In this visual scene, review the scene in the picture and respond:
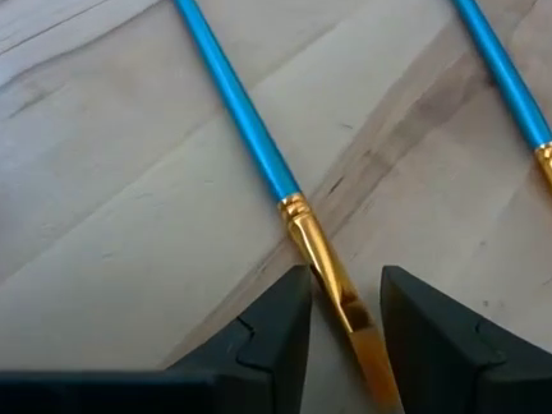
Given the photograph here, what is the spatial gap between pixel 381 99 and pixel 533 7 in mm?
69

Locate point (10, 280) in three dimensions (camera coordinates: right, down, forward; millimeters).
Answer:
(-54, 15, 89)

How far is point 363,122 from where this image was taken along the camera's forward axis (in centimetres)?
10.8

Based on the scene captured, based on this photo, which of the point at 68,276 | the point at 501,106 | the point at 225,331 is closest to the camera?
the point at 225,331

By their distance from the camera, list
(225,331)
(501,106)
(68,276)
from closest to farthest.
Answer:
(225,331) → (68,276) → (501,106)

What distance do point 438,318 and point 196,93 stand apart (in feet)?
0.26

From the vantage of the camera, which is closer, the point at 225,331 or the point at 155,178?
the point at 225,331

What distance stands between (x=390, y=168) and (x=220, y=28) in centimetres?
6.2

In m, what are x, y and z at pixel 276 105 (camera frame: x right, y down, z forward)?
(0.000, -0.027, 0.109)

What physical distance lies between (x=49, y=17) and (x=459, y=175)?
0.12 metres

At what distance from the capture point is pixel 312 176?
0.10m

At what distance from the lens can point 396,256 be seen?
0.306 ft

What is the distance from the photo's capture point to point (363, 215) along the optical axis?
0.10 m

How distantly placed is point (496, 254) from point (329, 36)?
0.08 metres

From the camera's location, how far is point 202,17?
11.5cm

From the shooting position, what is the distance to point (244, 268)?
9.1 cm

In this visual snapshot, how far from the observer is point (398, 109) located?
11.0 cm

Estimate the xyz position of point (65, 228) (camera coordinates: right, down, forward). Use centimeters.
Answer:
(-4.5, 0.5, 9.4)

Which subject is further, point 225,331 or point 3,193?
point 3,193

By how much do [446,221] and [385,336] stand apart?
0.03m

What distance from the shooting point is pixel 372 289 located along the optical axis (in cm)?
9.0

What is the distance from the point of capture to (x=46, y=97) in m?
0.11

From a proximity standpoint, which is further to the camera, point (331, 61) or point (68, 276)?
point (331, 61)
